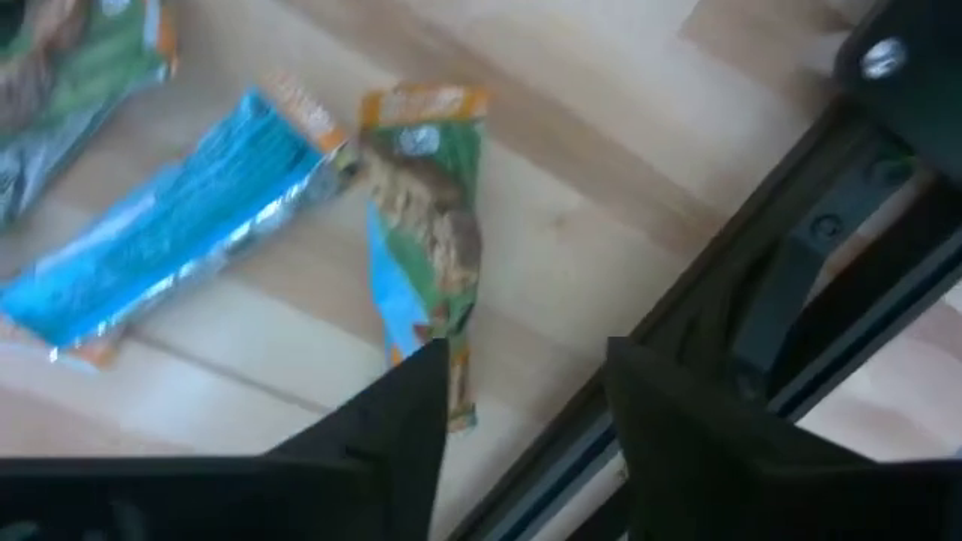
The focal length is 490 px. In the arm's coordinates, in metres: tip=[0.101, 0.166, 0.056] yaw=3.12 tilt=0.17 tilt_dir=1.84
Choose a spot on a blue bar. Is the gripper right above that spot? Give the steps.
Blue bar: pixel (166, 226)
Going straight down, the gripper lands at: (503, 225)
Offset right in the picture ≈ -0.101 m
Offset up in the picture ≈ 0.011 m
Picture right, in the arm's axes = (cos(yaw), sin(yaw)) = (cos(3.12), sin(3.12)) = (-1.000, 0.022)
Picture up, in the arm's axes = (-sin(yaw), cos(yaw)) = (-0.022, -1.000)
Move = offset right × picture right + offset up × picture up = -0.101 × (-1.000, 0.022) + 0.011 × (-0.022, -1.000) = (0.101, -0.013) m
Goal = tip + move = (0.101, 0.166) + (0.101, -0.013) = (0.202, 0.153) m
Length of the move = √(0.101² + (-0.013)²) = 0.102 m
Lined up (within 0.02 m)? 0.102 ≥ 0.02, so no
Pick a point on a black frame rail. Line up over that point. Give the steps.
Black frame rail: pixel (782, 286)
Going straight down, the gripper lands at: (503, 225)
Offset right in the picture ≈ 0.069 m
Offset up in the picture ≈ 0.004 m
Picture right, in the arm's axes = (cos(yaw), sin(yaw)) = (cos(3.12), sin(3.12)) = (-1.000, 0.022)
Picture up, in the arm's axes = (-sin(yaw), cos(yaw)) = (-0.022, -1.000)
Move = offset right × picture right + offset up × picture up = 0.069 × (-1.000, 0.022) + 0.004 × (-0.022, -1.000) = (-0.069, -0.002) m
Goal = tip + move = (0.101, 0.166) + (-0.069, -0.002) = (0.032, 0.164) m
Length of the move = √((-0.069)² + (-0.002)²) = 0.069 m
Lined up before moving (within 0.02 m)? 0.069 ≥ 0.02, so no
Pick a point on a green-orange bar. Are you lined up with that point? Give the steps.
Green-orange bar: pixel (429, 226)
Going straight down, the gripper lands at: (503, 225)
Offset right in the picture ≈ -0.023 m
Offset up in the picture ≈ 0.014 m
Picture right, in the arm's axes = (cos(yaw), sin(yaw)) = (cos(3.12), sin(3.12)) = (-1.000, 0.022)
Picture up, in the arm's axes = (-sin(yaw), cos(yaw)) = (-0.022, -1.000)
Move = offset right × picture right + offset up × picture up = -0.023 × (-1.000, 0.022) + 0.014 × (-0.022, -1.000) = (0.023, -0.015) m
Goal = tip + move = (0.101, 0.166) + (0.023, -0.015) = (0.124, 0.151) m
Length of the move = √(0.023² + (-0.015)²) = 0.027 m
Lined up (within 0.02 m)? 0.027 ≥ 0.02, so no
